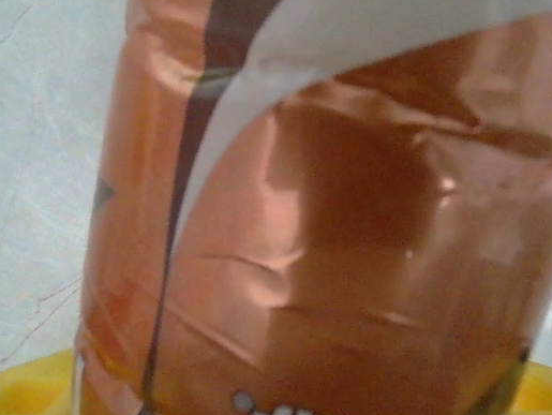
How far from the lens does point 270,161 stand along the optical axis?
0.172ft

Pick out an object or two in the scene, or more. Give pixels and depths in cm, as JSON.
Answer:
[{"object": "orange-brown labelled bottle", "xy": [338, 237], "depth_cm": 5.1}]

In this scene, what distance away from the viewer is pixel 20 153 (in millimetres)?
93

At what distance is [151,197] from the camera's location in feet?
0.185

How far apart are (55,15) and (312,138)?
0.073 metres

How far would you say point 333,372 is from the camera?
4.9 cm

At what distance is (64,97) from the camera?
9.1 cm

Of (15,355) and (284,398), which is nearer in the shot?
(284,398)

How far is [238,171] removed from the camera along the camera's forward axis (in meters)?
0.053

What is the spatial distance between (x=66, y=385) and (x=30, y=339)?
3.6 cm

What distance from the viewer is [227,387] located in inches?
1.95

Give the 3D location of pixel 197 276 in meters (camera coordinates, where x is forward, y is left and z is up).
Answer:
(0.052, 0.010, -0.008)

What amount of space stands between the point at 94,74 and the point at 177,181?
0.052 meters

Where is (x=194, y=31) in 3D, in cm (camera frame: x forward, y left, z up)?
(5.9, 1.2, 2.5)

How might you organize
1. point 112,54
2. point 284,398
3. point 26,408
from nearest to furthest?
point 284,398
point 26,408
point 112,54

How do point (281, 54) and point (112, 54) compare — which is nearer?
point (281, 54)

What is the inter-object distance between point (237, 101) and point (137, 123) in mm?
15

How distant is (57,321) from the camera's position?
95mm
